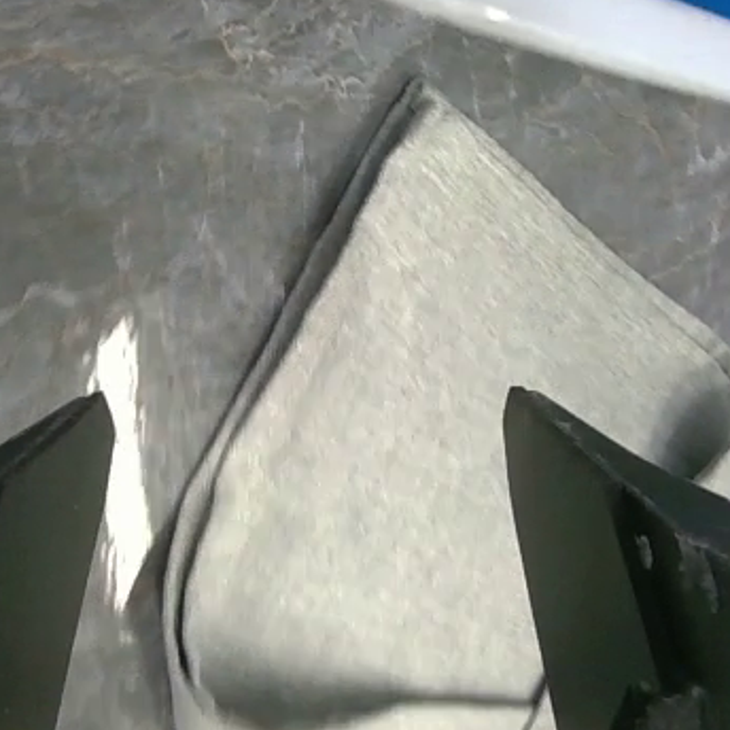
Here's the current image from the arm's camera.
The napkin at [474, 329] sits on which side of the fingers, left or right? Right
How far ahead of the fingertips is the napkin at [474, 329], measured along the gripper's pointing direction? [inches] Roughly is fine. Roughly 3 in
